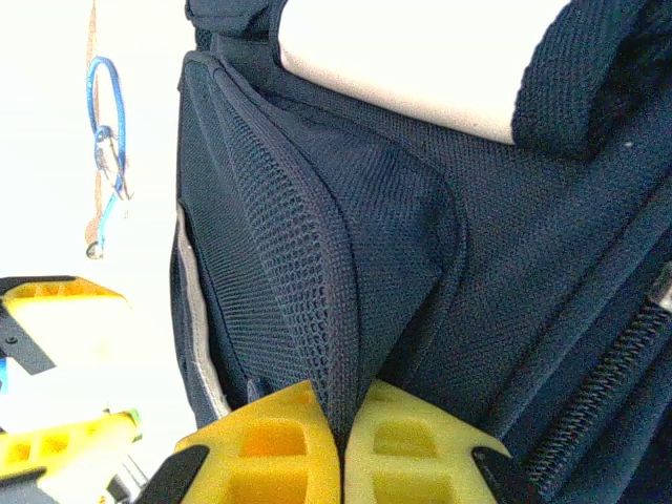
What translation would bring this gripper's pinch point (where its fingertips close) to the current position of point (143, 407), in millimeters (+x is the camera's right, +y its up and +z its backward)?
(-276, -191, -495)

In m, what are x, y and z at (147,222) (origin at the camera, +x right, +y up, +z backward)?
(-0.238, 0.038, -0.526)

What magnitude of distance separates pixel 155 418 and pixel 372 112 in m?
0.578

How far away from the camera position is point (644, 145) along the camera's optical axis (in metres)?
0.075

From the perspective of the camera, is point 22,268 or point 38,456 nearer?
point 38,456

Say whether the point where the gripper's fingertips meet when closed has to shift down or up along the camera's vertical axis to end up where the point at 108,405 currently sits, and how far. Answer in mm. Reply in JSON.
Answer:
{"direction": "down", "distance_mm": 233}

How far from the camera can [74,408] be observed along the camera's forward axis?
702 millimetres

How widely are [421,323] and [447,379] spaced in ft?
0.043

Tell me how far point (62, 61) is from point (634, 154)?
780mm

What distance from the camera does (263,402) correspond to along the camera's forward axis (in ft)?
0.256

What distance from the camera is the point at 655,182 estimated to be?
7.6 centimetres

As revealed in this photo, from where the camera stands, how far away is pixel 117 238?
0.615 metres

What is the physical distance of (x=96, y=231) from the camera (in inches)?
26.49

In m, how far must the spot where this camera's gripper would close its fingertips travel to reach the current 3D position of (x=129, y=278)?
0.575

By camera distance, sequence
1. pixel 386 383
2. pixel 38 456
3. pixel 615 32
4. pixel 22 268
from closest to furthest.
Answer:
pixel 615 32
pixel 386 383
pixel 38 456
pixel 22 268

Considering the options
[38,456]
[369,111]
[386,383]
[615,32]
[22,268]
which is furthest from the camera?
[22,268]

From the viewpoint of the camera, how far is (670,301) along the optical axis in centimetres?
7.6

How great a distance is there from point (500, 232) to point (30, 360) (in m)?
0.285

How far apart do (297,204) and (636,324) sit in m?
0.071

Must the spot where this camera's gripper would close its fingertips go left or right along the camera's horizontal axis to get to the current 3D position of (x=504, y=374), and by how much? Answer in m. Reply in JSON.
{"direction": "right", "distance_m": 0.034}

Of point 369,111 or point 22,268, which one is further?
point 22,268

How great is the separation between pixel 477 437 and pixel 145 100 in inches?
21.87

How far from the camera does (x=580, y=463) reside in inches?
3.32

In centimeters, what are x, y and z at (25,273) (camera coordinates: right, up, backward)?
(-47.8, -3.3, -63.3)

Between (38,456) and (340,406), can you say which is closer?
(340,406)

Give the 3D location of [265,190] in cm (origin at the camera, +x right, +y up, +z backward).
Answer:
(-1.5, 1.4, -9.2)

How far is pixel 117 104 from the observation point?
559mm
